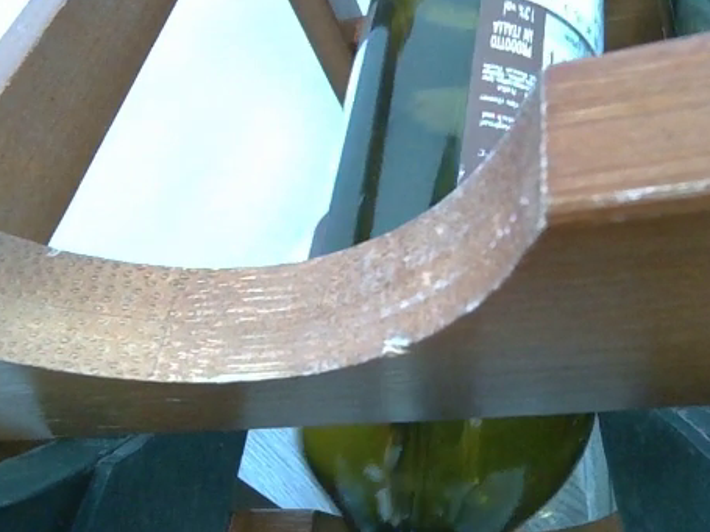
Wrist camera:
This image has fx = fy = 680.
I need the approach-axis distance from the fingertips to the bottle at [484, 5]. 81 millimetres along the approach axis.
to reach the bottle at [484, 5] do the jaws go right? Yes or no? Yes.
